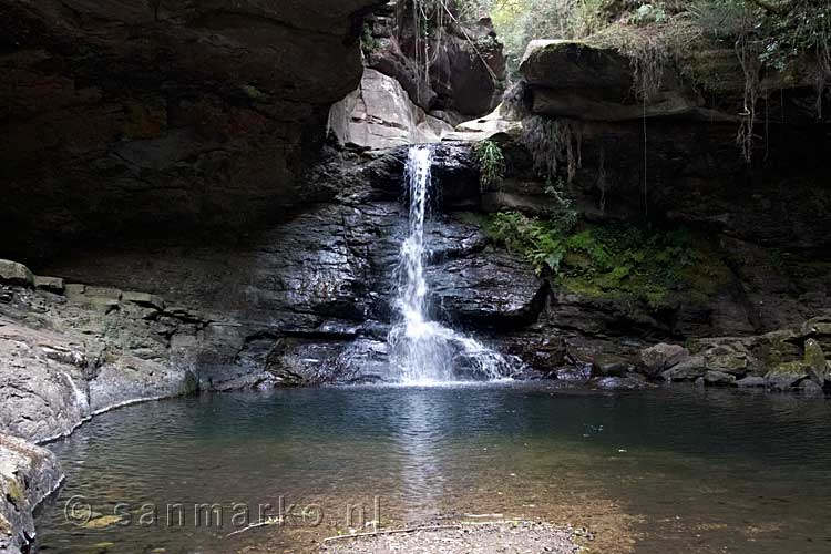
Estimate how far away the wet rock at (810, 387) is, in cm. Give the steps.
Edges: (798, 388), (824, 392)
Physical size ≈ 36.5 cm
Apparent size = √((824 - 798)² + (392 - 388)²) = 26 px
Focal length ≈ 630 px
Distance = focal length · physical size / apparent size = 630 · 36.5 / 26 = 884.4 cm
